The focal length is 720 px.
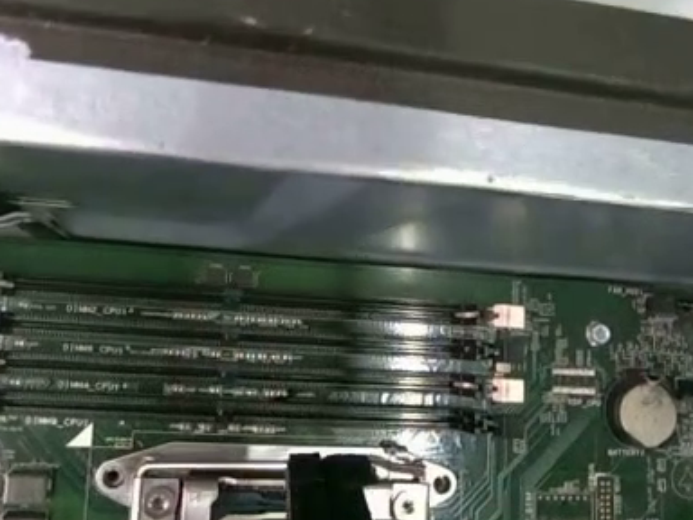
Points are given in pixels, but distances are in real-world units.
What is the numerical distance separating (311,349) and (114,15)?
0.529 feet

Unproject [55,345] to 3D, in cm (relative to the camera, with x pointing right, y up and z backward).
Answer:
(-7.8, -2.3, -18.8)

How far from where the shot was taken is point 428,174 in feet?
0.203

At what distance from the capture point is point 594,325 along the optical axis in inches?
9.26

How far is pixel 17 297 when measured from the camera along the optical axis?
18.5cm

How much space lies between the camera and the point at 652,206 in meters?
0.069

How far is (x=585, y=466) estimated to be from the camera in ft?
0.763

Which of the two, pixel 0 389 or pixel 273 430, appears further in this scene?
pixel 273 430

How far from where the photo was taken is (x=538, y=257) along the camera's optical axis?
19.5cm

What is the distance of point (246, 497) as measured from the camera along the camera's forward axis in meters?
0.195

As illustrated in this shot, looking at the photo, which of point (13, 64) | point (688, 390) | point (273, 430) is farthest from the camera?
point (688, 390)

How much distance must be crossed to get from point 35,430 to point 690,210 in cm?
17.1

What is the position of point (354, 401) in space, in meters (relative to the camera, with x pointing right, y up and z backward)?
(0.002, -0.041, -0.211)

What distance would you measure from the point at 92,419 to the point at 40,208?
0.201 ft

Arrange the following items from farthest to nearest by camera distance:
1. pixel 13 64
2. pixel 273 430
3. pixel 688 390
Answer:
pixel 688 390
pixel 273 430
pixel 13 64

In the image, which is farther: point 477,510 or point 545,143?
point 477,510

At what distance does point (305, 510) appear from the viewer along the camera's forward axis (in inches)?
5.01

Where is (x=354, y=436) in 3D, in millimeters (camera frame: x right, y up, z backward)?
(2, -50, -210)

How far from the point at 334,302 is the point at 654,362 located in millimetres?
109

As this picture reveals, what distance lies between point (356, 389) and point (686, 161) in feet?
0.498

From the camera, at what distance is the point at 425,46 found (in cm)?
6.1

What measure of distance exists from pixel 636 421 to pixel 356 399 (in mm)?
89

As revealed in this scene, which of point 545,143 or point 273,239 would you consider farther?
point 273,239
